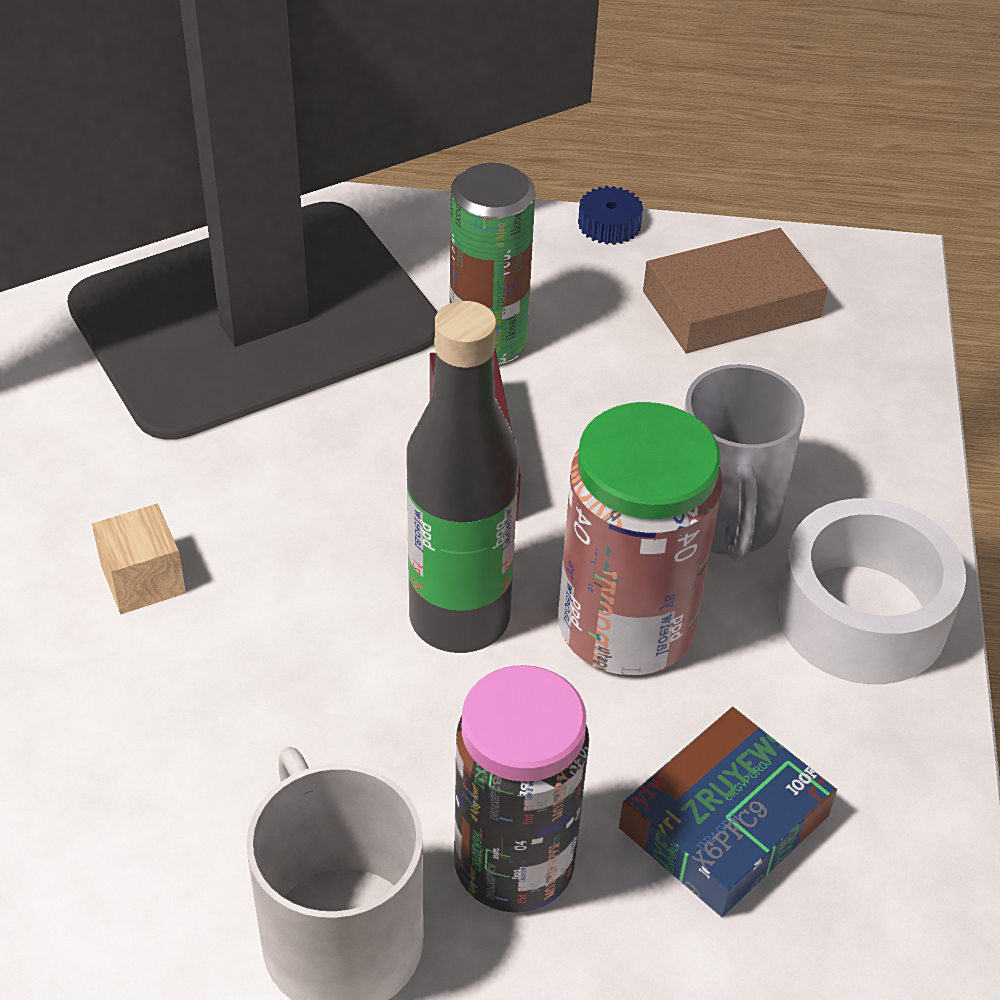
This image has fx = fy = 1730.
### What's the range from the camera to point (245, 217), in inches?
42.6

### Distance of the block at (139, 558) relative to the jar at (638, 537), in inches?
11.6

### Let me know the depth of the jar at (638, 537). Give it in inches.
35.3

